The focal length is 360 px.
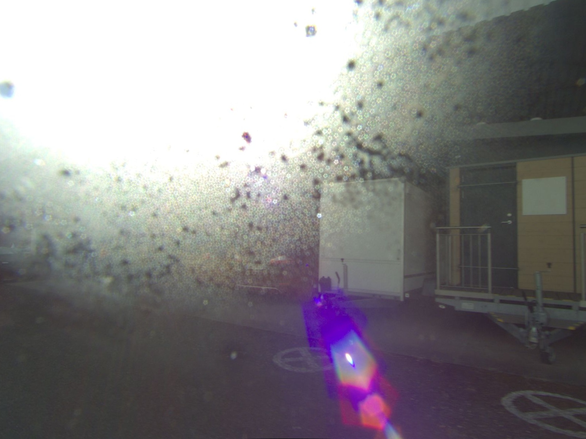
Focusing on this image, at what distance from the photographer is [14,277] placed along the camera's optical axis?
1132 centimetres

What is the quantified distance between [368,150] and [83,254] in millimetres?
10457

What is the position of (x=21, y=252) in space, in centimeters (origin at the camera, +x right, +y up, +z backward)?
(-936, -111, -1221)

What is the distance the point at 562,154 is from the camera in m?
5.52

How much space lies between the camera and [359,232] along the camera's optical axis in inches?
245

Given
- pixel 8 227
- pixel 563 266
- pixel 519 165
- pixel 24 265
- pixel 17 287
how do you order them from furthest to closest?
pixel 8 227
pixel 24 265
pixel 17 287
pixel 519 165
pixel 563 266

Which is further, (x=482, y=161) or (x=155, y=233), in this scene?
(x=155, y=233)

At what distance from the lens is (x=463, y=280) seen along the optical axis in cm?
614

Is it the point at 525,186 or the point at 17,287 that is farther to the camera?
the point at 17,287

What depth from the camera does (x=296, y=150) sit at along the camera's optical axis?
14.5m

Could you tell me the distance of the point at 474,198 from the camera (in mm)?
6186

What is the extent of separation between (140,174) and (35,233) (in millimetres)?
7713

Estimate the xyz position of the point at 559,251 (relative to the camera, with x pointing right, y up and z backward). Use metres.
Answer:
(3.99, -0.47, -5.45)

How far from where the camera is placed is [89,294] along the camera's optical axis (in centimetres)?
890

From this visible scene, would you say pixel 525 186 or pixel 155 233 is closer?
pixel 525 186

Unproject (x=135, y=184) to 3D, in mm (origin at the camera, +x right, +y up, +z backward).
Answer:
(-9859, 2067, -22354)

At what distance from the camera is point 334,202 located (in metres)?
6.54

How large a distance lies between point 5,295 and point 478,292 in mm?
10473

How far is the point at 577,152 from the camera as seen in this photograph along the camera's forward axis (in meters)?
5.43

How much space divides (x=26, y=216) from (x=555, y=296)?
713 inches

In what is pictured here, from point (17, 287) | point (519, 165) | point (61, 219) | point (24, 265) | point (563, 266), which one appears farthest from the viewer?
point (61, 219)

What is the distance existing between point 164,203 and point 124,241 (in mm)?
19420

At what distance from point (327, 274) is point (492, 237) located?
2.67 metres
